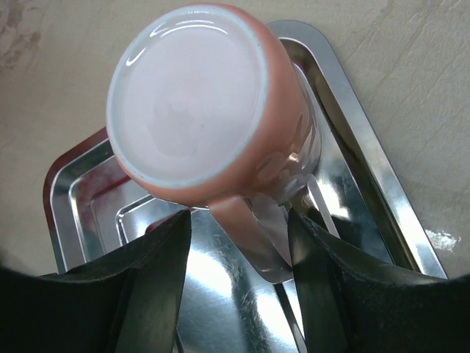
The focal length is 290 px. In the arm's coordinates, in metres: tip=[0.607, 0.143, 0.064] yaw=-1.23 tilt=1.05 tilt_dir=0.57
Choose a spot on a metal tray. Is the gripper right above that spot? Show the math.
Metal tray: pixel (232, 312)
Going straight down, the gripper lands at: (238, 215)
Error right in the picture ~ -0.021 m
Error up in the picture ~ -0.063 m
Picture right, in the arm's axes = (cos(yaw), sin(yaw)) = (cos(-1.23), sin(-1.23)) = (0.334, -0.942)
Picture up, in the arm's axes = (-sin(yaw), cos(yaw)) = (0.942, 0.334)
Move = error right * picture right + error up * picture up = -0.021 * (0.334, -0.942) + (-0.063) * (0.942, 0.334) = (-0.066, -0.001) m
Goal = tip + move = (0.607, 0.143) + (-0.066, -0.001) = (0.541, 0.142) m
Distance to move = sqrt((-0.066)**2 + (-0.001)**2) = 0.066 m
Lined up (within 0.02 m)? 0.066 >= 0.02, so no
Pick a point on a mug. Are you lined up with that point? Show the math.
Mug: pixel (213, 129)
Going straight down, the gripper lands at: (238, 215)
Error right in the picture ~ 0.012 m (measured in the arm's xy plane; from this camera angle, the point appears left of the landing spot)
Error up in the picture ~ 0.029 m
Picture right, in the arm's axes = (cos(yaw), sin(yaw)) = (cos(-1.23), sin(-1.23)) = (0.334, -0.942)
Picture up, in the arm's axes = (-sin(yaw), cos(yaw)) = (0.942, 0.334)
Move = error right * picture right + error up * picture up = 0.012 * (0.334, -0.942) + 0.029 * (0.942, 0.334) = (0.031, -0.002) m
Goal = tip + move = (0.607, 0.143) + (0.031, -0.002) = (0.638, 0.141) m
Distance to move = sqrt(0.031**2 + (-0.002)**2) = 0.031 m
Lined up (within 0.02 m)? 0.031 >= 0.02, so no
